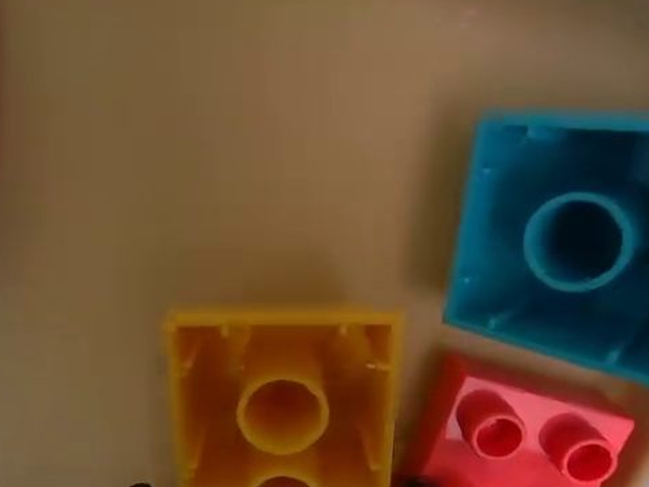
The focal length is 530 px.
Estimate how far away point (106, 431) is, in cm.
10.4
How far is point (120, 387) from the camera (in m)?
0.100
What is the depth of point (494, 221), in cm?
8.0
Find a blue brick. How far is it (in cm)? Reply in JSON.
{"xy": [577, 264], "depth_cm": 7.5}
